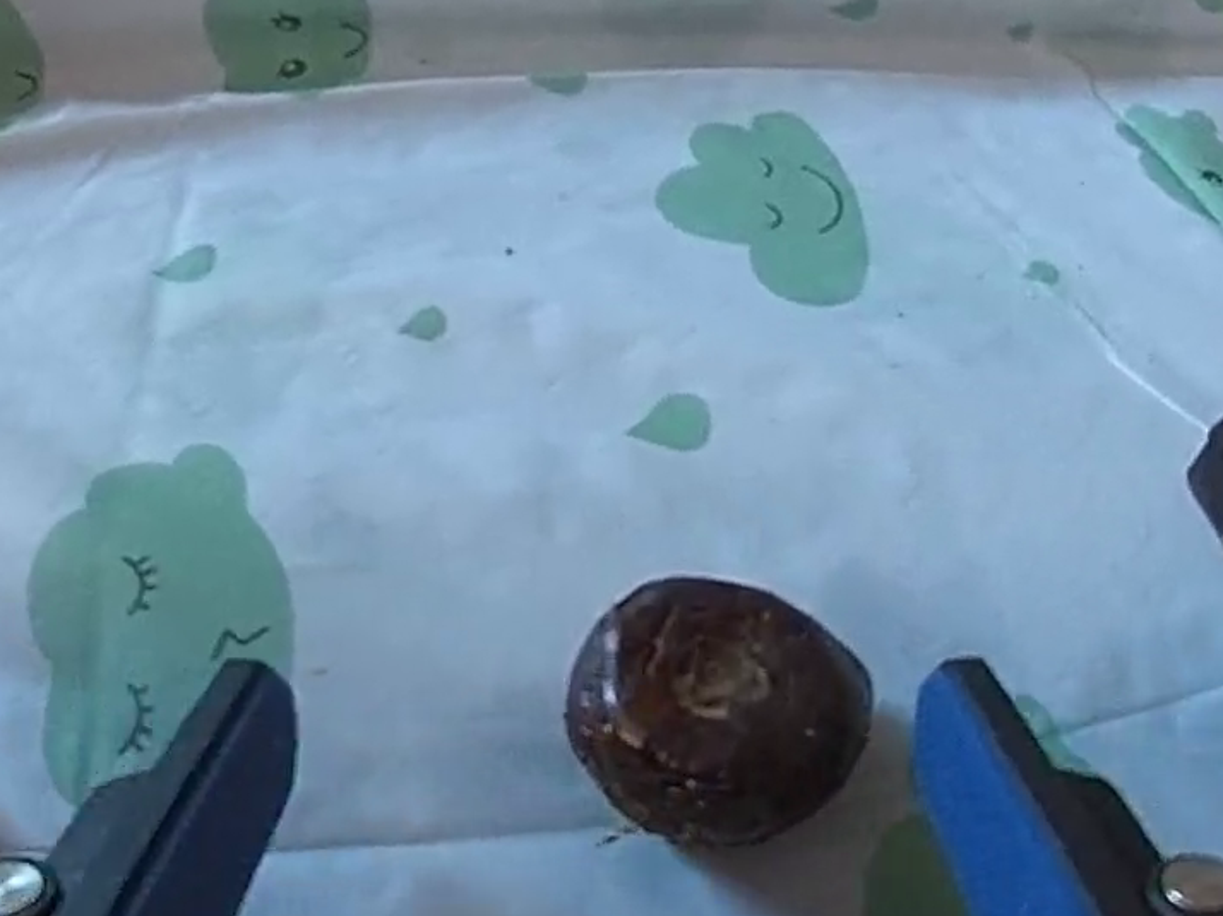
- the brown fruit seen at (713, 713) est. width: 36 millimetres
